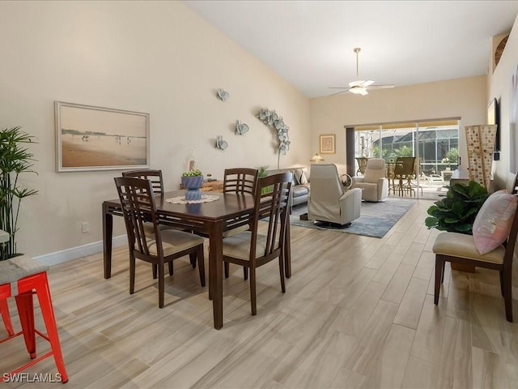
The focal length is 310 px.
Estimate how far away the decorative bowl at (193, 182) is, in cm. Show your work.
Endpoints: (181, 183), (203, 182)
Real size ≈ 19.6 cm
Size in the image = sqrt((203 - 181)^2 + (183 - 182)^2) = 22 px
Depth = focal length * real size / size in the image = 310 * 19.6 / 22 = 276.2 cm
